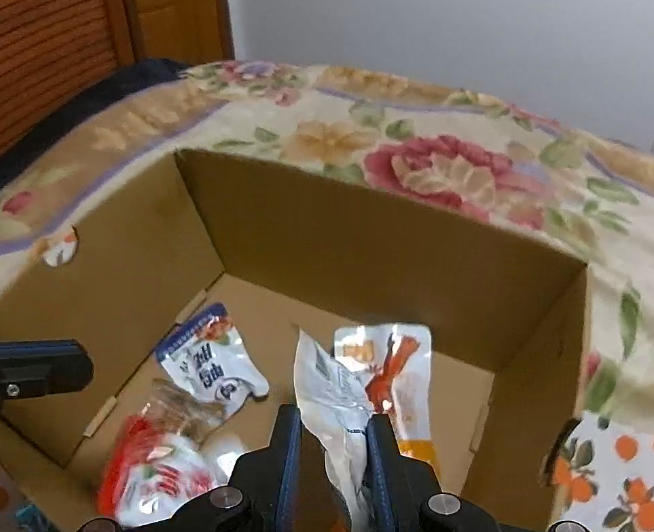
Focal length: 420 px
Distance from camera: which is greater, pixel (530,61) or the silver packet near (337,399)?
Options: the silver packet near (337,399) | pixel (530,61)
pixel (530,61)

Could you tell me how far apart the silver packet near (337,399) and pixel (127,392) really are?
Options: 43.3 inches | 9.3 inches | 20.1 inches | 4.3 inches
9.3 inches

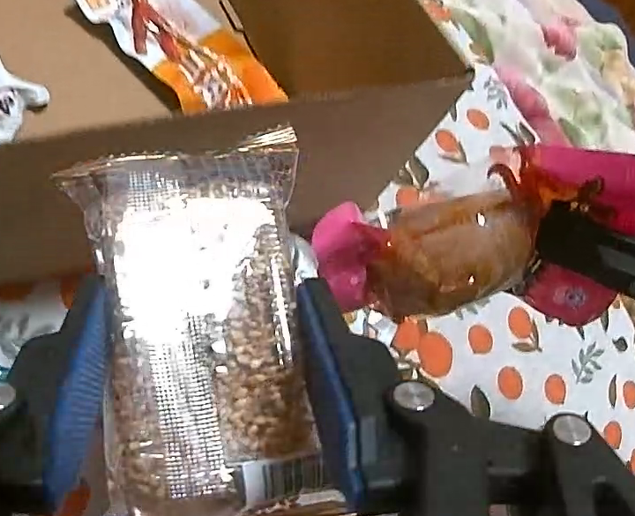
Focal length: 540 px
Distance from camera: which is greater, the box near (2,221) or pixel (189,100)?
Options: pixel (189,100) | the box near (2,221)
pixel (189,100)

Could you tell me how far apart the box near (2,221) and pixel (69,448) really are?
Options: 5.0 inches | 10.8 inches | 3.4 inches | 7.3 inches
5.0 inches

